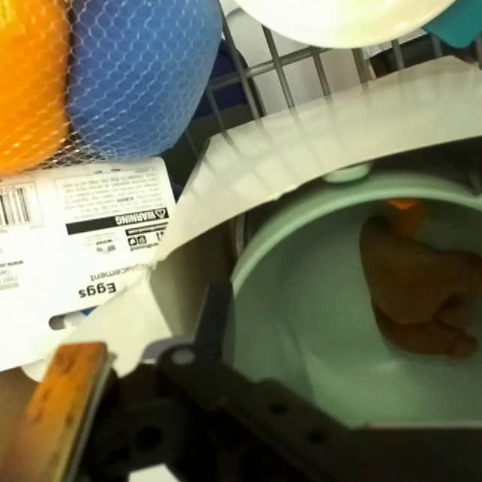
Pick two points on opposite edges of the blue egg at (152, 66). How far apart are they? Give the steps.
Real span ≈ 5.4 cm
Edge pixels: (71, 63), (211, 69)
Span in the image = √((211 − 71)² + (69 − 63)²) = 140 px
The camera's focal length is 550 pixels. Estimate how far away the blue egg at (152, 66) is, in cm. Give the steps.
Depth = focal length × real span ÷ span in the image = 550 × 5.4 ÷ 140 = 21.2 cm
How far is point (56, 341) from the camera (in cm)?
21.8
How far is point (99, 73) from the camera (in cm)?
20.5
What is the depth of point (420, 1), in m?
0.229
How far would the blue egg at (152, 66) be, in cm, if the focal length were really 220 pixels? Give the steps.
Depth = focal length × real span ÷ span in the image = 220 × 5.4 ÷ 140 = 8.5 cm
